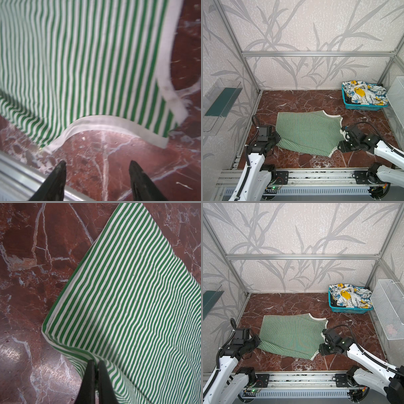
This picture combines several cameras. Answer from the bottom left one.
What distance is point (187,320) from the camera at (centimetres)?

29.0 centimetres.

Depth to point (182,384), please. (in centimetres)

28.6 centimetres.

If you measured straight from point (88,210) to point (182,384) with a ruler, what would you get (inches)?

16.3 inches.

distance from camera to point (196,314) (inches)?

12.0 inches.

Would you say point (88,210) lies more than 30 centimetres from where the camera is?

No.

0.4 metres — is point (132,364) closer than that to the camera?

Yes.

